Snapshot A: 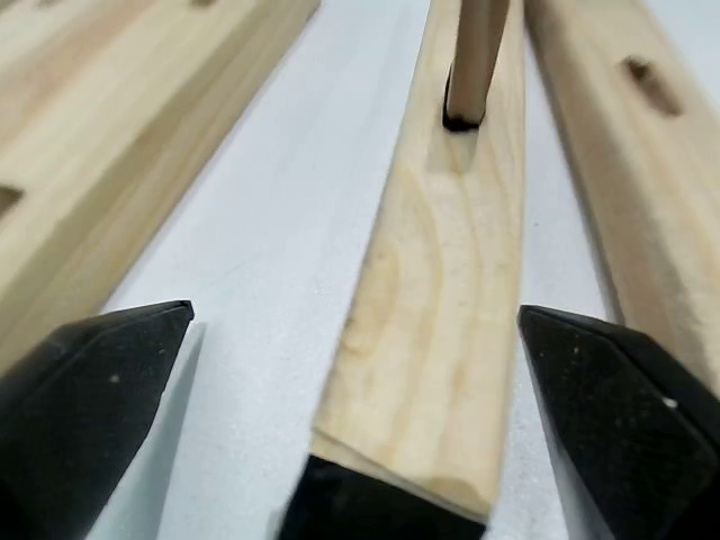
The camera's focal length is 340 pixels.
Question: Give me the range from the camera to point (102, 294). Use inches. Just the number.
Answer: 4.2

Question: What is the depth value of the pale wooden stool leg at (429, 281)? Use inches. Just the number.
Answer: 3.4

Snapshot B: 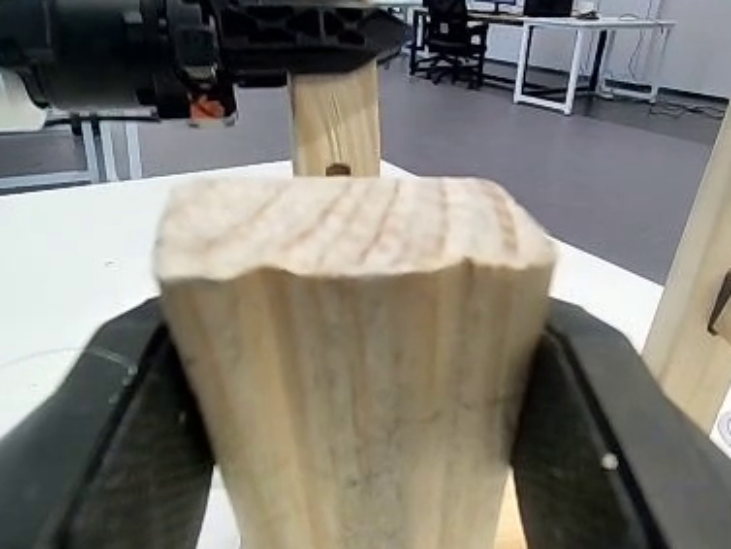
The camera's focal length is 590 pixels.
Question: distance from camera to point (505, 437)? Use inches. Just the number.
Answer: 3.3

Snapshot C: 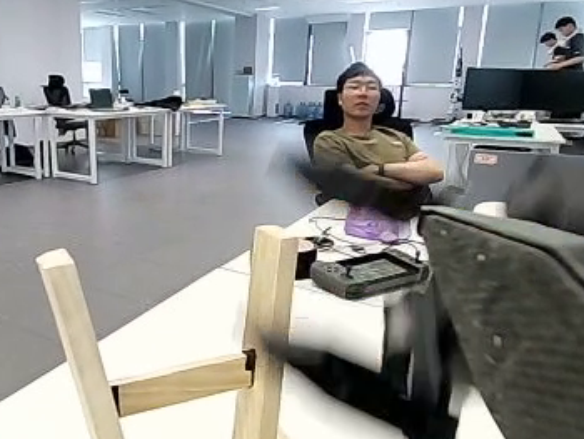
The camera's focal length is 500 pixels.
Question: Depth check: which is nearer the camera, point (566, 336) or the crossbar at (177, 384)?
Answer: point (566, 336)

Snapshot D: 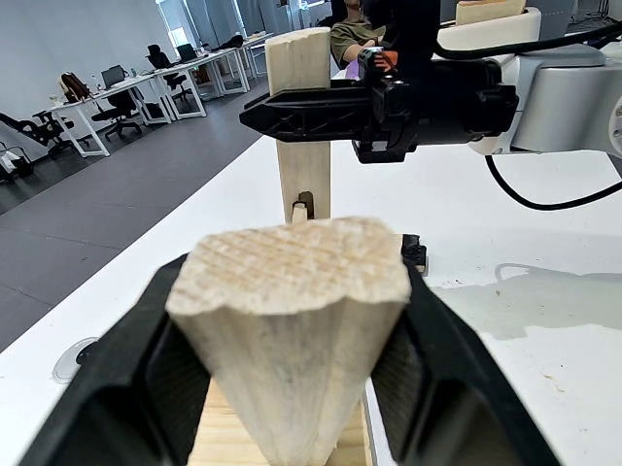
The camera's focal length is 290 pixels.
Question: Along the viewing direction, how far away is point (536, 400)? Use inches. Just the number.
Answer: 8.5

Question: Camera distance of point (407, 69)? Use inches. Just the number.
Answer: 6.5

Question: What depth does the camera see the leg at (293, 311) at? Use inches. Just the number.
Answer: 2.2

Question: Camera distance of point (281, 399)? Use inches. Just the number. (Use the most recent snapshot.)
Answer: 3.1

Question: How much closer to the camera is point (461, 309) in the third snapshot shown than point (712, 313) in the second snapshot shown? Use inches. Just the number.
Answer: 5.0

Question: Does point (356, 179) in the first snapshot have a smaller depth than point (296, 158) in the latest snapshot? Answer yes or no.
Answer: Yes

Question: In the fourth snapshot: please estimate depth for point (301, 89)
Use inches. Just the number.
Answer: 6.8

